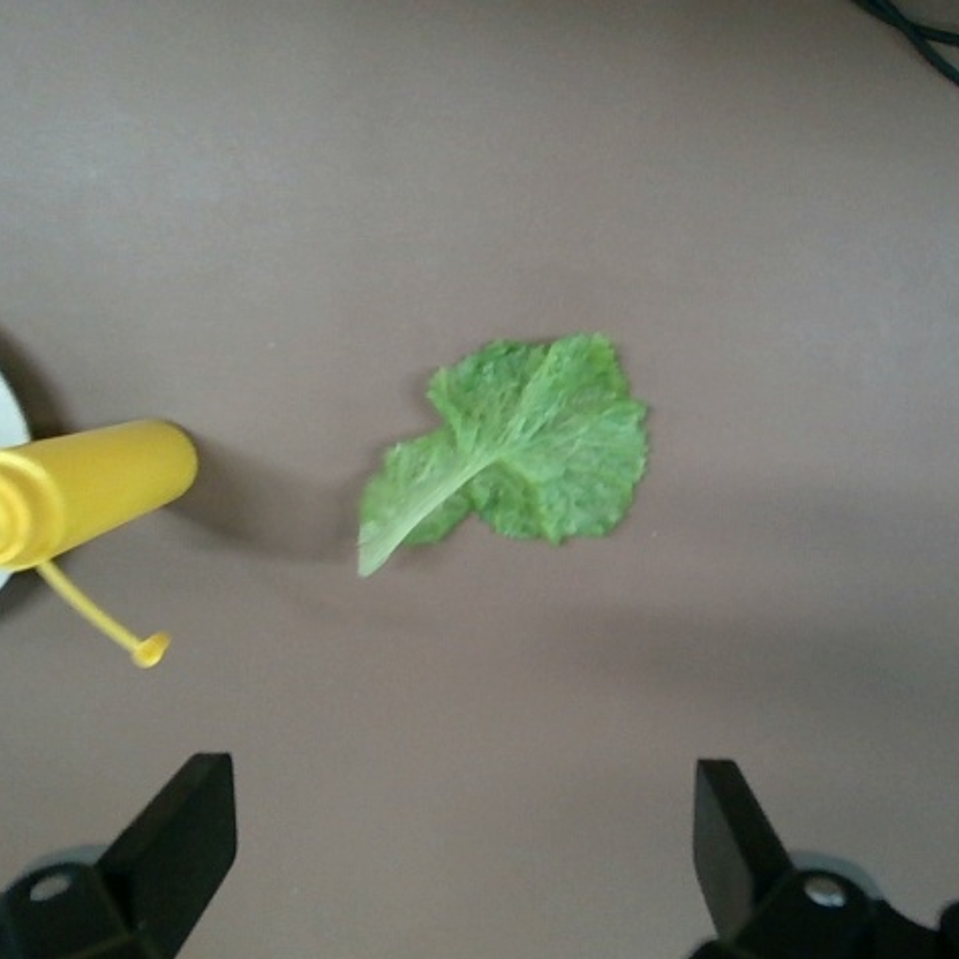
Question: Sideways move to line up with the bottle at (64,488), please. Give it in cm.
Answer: 16.8 cm left, approximately.

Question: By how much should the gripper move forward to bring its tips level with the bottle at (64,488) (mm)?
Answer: Roughly 150 mm ahead of the tips.

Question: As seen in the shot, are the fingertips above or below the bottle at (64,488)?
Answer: The fingertips appear below the bottle at (64,488) in the shot.

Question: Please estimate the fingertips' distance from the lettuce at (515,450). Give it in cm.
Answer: Roughly 26.4 cm.

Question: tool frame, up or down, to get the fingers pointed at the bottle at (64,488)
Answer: It's up.

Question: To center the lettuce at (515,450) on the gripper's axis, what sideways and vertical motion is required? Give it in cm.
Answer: Shift 0.9 cm right and 5.2 cm up.

